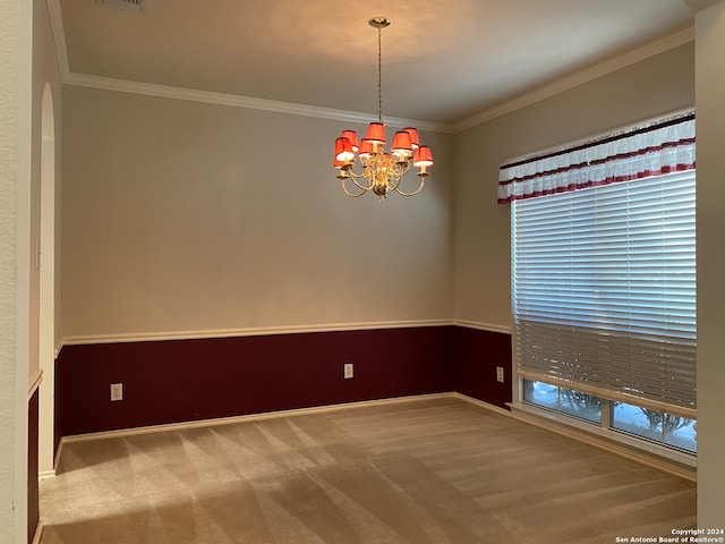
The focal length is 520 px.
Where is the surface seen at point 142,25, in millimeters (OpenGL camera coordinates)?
(-1307, 1461, -3066)

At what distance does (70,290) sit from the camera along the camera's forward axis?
152 inches

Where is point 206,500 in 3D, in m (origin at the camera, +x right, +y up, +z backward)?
(-0.86, -1.25, -2.84)

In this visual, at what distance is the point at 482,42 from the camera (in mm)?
3289

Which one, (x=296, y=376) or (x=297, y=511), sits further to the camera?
(x=296, y=376)

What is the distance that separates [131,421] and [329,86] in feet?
9.96

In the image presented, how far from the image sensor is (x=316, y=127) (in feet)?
15.3

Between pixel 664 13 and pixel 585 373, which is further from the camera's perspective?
pixel 585 373

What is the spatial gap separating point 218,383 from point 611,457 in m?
3.01

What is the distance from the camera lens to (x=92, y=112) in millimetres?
3904

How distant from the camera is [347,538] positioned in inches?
95.7

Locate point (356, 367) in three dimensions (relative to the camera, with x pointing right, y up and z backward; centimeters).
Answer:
(-6, -90, -484)

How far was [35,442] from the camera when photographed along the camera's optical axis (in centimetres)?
243

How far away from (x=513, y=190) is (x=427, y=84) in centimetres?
114

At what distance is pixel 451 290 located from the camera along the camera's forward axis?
208 inches

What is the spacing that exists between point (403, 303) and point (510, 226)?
1.26 metres

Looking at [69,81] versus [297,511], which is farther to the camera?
[69,81]

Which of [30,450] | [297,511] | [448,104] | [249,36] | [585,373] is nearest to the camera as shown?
[30,450]

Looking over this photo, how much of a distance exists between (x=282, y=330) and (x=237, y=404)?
72 centimetres

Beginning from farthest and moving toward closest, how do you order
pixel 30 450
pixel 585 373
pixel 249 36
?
pixel 585 373
pixel 249 36
pixel 30 450

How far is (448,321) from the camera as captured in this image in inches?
207

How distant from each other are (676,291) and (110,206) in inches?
157

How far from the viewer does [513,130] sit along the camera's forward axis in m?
4.49
